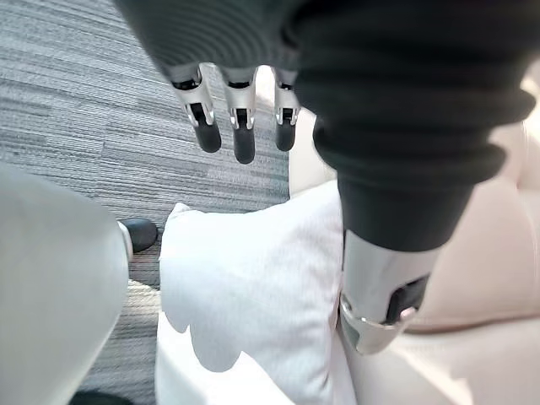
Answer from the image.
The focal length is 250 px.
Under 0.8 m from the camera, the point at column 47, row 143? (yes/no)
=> yes
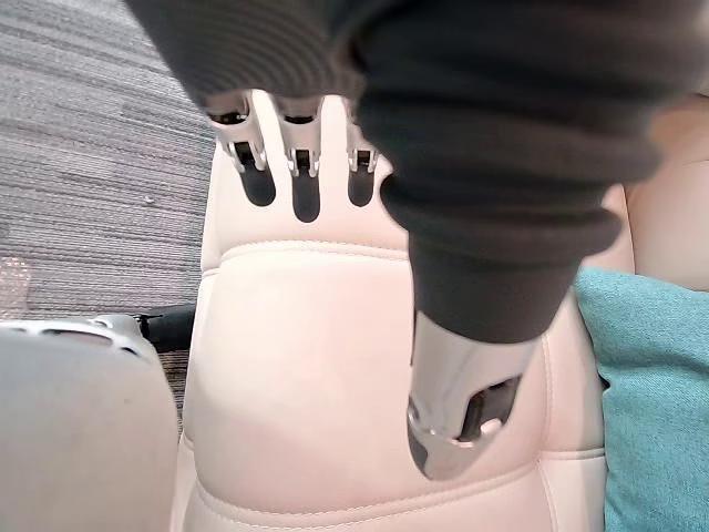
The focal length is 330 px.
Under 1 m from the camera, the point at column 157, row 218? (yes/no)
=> yes
